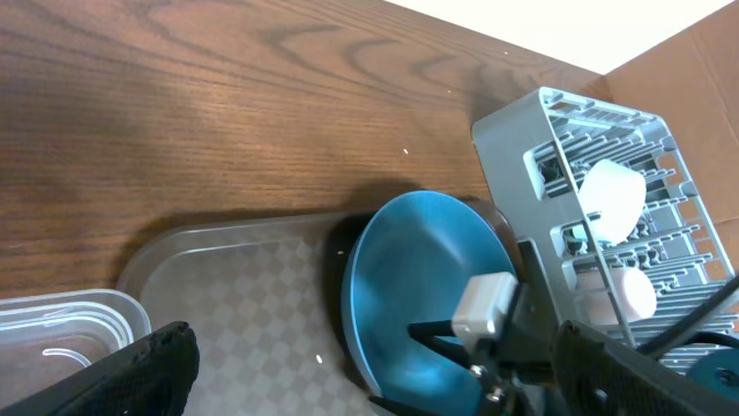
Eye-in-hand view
Point <582, 138> is how far from the camera? Answer in a sentence.
Answer: It's about 52.2 cm away.
i need the depth for point <60, 165>
Tell me briefly.
Answer: Estimated at 23.6 cm.
What's the camera's distance to point <252, 329>? Tell me briefly.
Answer: 26.7 cm, roughly.
Is point <558, 339> less than 5 cm out from the lens? Answer yes or no.
Answer: No
How far off is point <558, 339> from point <328, 109>? Tell me briefly.
Answer: Just about 32.9 cm.
How far is point <582, 138> located from point <60, 165>? Tell me briefly.
Answer: Approximately 57.5 cm.
